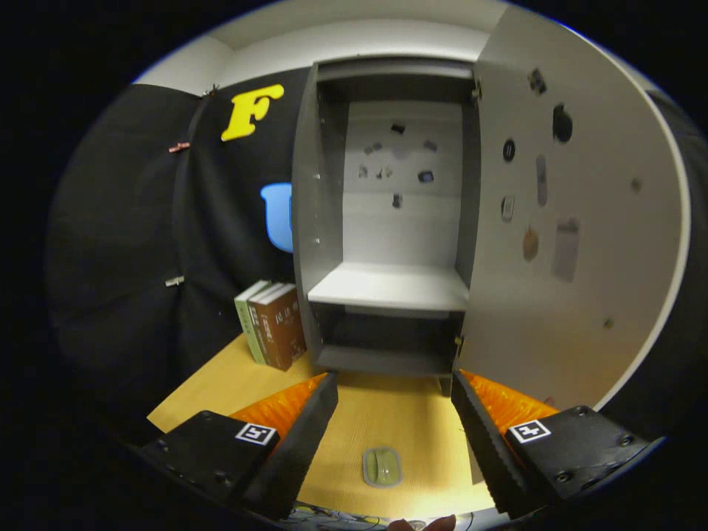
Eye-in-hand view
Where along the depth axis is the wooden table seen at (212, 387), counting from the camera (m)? 0.536 meters
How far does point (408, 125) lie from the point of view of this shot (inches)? 23.9 inches
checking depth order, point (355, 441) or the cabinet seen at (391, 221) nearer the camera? point (355, 441)
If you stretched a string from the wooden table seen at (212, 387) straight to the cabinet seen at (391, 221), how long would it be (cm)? 78.8 centimeters
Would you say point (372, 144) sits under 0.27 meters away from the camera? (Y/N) N
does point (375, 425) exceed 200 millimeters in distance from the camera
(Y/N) Y
